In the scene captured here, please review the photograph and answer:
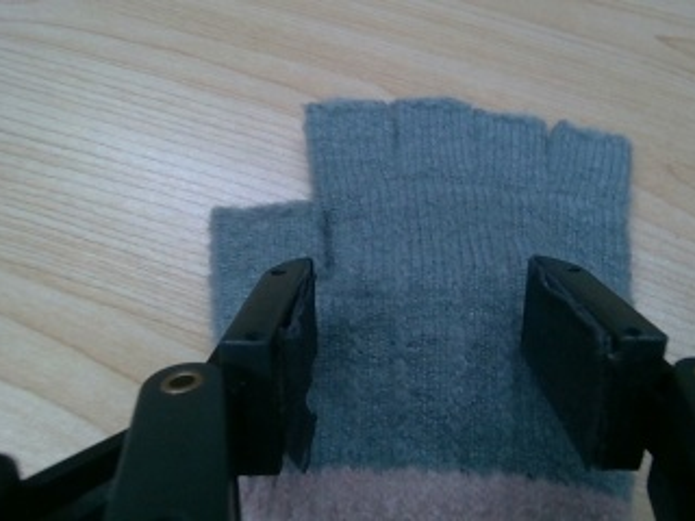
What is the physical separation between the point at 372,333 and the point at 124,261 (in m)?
0.076

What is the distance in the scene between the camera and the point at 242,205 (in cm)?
13.9

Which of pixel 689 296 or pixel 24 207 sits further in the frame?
pixel 24 207

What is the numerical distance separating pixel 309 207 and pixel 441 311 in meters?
0.045

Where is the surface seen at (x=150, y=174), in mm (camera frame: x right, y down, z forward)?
(-58, -26, 145)

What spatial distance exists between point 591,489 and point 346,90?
130 mm

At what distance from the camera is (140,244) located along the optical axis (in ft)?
0.446

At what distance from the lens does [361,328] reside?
3.97 inches

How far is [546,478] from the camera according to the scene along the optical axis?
8.7 cm

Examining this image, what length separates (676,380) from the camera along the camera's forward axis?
0.201 feet

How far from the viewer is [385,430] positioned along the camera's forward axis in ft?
0.301

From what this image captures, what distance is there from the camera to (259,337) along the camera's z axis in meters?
0.070

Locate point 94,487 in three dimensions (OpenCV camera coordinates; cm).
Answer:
(-3.3, 3.0, 6.4)

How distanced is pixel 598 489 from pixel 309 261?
7.1cm

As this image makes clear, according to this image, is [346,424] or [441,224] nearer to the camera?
[346,424]

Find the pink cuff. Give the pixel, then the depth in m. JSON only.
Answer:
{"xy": [411, 500], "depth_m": 0.087}

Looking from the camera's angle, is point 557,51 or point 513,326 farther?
point 557,51

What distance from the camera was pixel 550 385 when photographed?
0.274 feet
